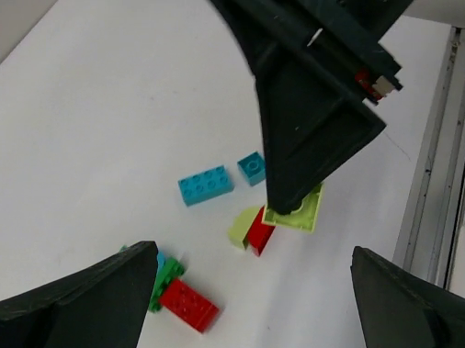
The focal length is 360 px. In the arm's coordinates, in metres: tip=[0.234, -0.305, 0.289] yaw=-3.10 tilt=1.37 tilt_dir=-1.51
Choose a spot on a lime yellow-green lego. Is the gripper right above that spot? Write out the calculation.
Lime yellow-green lego: at (243, 222)
Where the gripper would land: (284, 347)
Offset right in the image ≈ -0.044 m
Offset up in the image ≈ 0.133 m
Image right, in the arm's axes = (cos(yaw), sin(yaw)) = (cos(-3.10), sin(-3.10)) = (-0.999, -0.042)
Image up, in the arm's axes = (-sin(yaw), cos(yaw)) = (0.042, -0.999)
Move = offset right × image right + offset up × image up = -0.044 × (-0.999, -0.042) + 0.133 × (0.042, -0.999) = (0.050, -0.131) m
New position = tip + move = (0.234, -0.305) + (0.050, -0.131) = (0.284, -0.436) m
Length of the move = √(0.050² + (-0.131)²) = 0.140 m
Lined up (within 0.02 m)? 0.140 ≥ 0.02, so no
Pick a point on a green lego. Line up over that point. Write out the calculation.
Green lego: at (301, 219)
Where the gripper would land: (284, 347)
Offset right in the image ≈ 0.022 m
Offset up in the image ≈ 0.045 m
Image right, in the arm's axes = (cos(yaw), sin(yaw)) = (cos(-3.10), sin(-3.10)) = (-0.999, -0.042)
Image up, in the arm's axes = (-sin(yaw), cos(yaw)) = (0.042, -0.999)
Move = offset right × image right + offset up × image up = 0.022 × (-0.999, -0.042) + 0.045 × (0.042, -0.999) = (-0.020, -0.046) m
New position = tip + move = (0.234, -0.305) + (-0.020, -0.046) = (0.214, -0.351) m
Length of the move = √((-0.020)² + (-0.046)²) = 0.050 m
Lined up before moving (within 0.02 m)? 0.050 ≥ 0.02, so no
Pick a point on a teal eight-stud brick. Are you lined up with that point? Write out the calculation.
Teal eight-stud brick: at (209, 184)
Where the gripper would land: (284, 347)
Offset right in the image ≈ -0.089 m
Offset up in the image ≈ 0.194 m
Image right, in the arm's axes = (cos(yaw), sin(yaw)) = (cos(-3.10), sin(-3.10)) = (-0.999, -0.042)
Image up, in the arm's axes = (-sin(yaw), cos(yaw)) = (0.042, -0.999)
Move = offset right × image right + offset up × image up = -0.089 × (-0.999, -0.042) + 0.194 × (0.042, -0.999) = (0.097, -0.190) m
New position = tip + move = (0.234, -0.305) + (0.097, -0.190) = (0.331, -0.495) m
Length of the move = √(0.097² + (-0.190)²) = 0.213 m
Lined up (within 0.02 m)? 0.213 ≥ 0.02, so no
